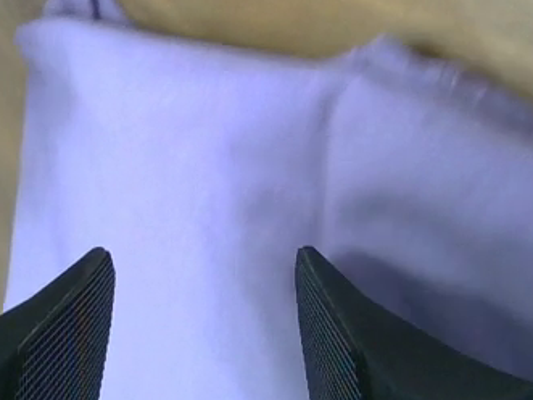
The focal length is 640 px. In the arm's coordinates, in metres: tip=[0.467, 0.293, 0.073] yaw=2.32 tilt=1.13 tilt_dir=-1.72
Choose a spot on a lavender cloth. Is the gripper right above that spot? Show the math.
Lavender cloth: at (202, 158)
Where the gripper would land: (280, 248)
Error right in the image ~ -0.036 m
Error up in the image ~ 0.021 m
Image right, in the arm's axes = (cos(yaw), sin(yaw)) = (cos(2.32), sin(2.32)) = (-0.681, 0.732)
Image up, in the arm's axes = (-sin(yaw), cos(yaw)) = (-0.732, -0.681)
Move = error right * image right + error up * image up = -0.036 * (-0.681, 0.732) + 0.021 * (-0.732, -0.681) = (0.009, -0.041) m
New position = tip + move = (0.467, 0.293) + (0.009, -0.041) = (0.476, 0.252) m
Distance to move = sqrt(0.009**2 + (-0.041)**2) = 0.042 m
Lined up (within 0.02 m)? 0.042 >= 0.02, so no
